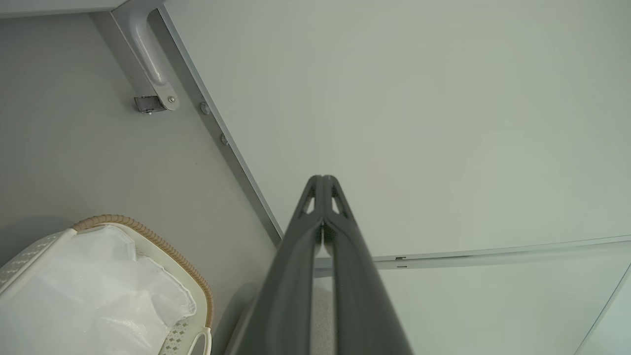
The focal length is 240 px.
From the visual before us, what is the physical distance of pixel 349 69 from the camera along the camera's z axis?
21.30 inches

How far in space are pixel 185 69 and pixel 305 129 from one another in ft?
1.196

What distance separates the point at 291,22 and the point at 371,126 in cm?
29.6

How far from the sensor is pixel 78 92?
0.418 m

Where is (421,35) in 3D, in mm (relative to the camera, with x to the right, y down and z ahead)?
(213, -270, 478)

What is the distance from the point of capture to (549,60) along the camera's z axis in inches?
17.56

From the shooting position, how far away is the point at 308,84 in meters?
0.574

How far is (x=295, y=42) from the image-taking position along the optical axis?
530 mm

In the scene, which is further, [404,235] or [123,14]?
[404,235]

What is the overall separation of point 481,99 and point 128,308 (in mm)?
789

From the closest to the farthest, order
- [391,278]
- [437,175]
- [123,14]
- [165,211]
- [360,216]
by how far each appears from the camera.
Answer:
[123,14]
[165,211]
[437,175]
[360,216]
[391,278]

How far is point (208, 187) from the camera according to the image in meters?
0.683

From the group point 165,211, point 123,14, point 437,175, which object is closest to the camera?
point 123,14

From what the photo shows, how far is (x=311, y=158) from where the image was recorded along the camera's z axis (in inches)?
26.92

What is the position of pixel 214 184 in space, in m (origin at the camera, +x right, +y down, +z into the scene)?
(-0.298, 0.042, 0.709)

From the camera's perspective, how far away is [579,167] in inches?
21.42

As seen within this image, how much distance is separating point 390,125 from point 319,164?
220mm

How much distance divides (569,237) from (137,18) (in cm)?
119.7

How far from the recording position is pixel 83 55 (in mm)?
433

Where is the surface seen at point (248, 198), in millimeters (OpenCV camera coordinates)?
(-237, 101, 851)

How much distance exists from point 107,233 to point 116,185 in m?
0.186

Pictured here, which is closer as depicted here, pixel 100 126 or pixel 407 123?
pixel 100 126

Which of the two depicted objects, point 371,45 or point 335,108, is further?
point 335,108
